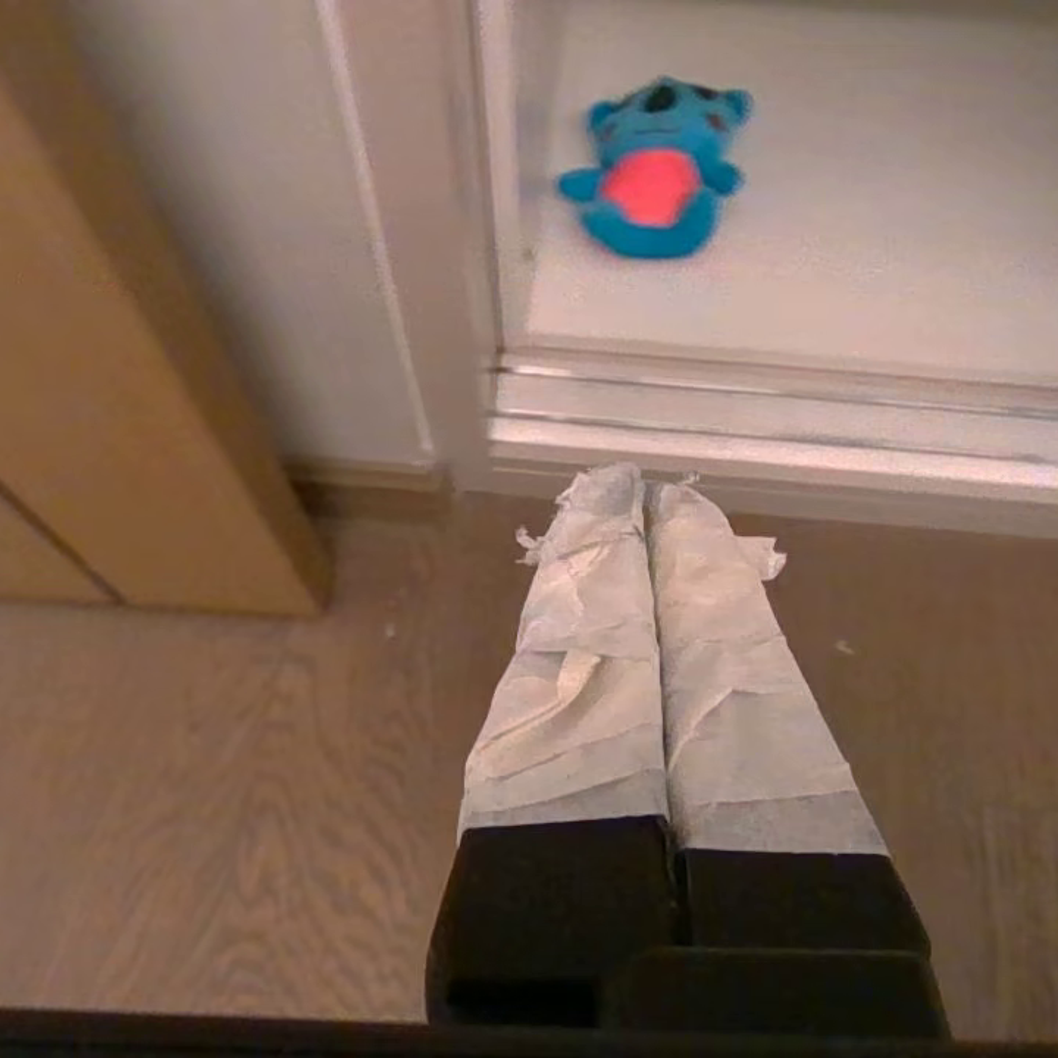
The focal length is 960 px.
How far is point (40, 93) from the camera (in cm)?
32.2
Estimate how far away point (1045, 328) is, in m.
0.77
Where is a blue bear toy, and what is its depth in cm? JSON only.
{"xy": [651, 193], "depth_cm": 74.3}
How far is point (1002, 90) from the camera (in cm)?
87.6
